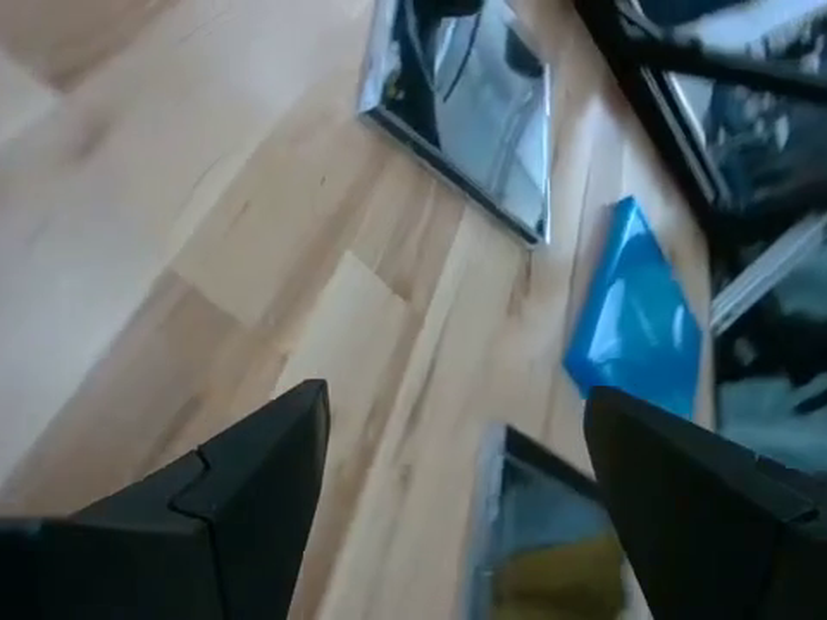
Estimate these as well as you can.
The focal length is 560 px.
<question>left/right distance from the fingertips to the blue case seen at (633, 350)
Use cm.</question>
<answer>It comes to 12.2 cm right.</answer>
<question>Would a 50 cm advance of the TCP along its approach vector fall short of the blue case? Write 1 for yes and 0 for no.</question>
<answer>0</answer>
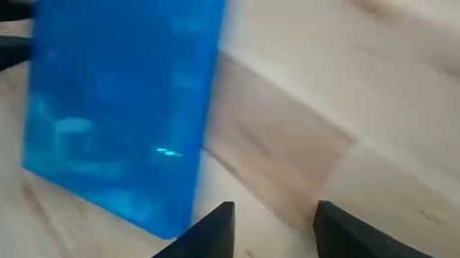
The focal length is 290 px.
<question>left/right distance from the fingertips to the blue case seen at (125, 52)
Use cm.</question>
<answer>It comes to 8.4 cm left.</answer>
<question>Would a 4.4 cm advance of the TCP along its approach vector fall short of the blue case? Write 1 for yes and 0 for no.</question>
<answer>1</answer>
